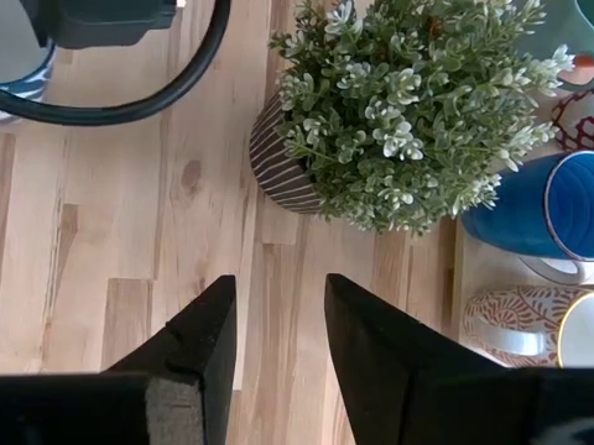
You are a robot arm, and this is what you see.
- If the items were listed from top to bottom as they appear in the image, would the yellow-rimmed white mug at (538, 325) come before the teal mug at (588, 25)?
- no
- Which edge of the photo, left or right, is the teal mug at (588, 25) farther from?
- left
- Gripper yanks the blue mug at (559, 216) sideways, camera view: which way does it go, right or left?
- left
